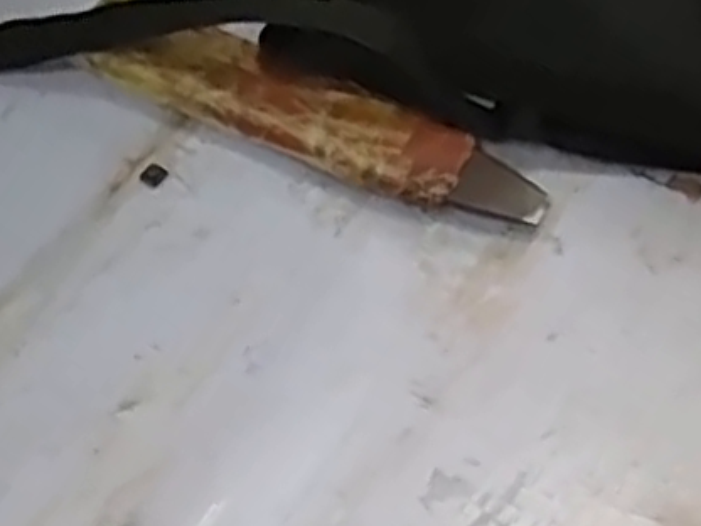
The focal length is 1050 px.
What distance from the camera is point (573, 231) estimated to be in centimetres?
37.7

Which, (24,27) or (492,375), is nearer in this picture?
(492,375)

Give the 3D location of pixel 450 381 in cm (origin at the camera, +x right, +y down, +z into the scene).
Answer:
(3.3, 4.0, 34.5)

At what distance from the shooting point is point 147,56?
39.7cm

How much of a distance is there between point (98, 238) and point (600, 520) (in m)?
0.20

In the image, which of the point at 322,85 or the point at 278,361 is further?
the point at 322,85

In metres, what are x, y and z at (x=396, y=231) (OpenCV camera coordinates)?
(0.016, -0.011, 0.378)

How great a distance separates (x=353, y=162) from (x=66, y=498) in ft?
0.49

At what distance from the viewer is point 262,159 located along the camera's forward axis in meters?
0.39

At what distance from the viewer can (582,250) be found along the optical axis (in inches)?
14.69

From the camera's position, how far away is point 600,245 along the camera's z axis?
1.228ft

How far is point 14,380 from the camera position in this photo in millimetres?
347

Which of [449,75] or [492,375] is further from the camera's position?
[449,75]

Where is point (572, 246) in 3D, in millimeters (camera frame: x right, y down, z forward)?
(78, -5, 374)

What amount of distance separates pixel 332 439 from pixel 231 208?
0.320 ft

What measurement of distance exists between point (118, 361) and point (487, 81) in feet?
0.55

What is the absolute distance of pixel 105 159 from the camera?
393 mm

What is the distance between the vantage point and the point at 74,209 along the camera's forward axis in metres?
0.38

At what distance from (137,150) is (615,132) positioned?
6.85 inches

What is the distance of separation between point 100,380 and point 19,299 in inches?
1.75

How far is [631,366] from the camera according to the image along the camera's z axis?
1.141 ft
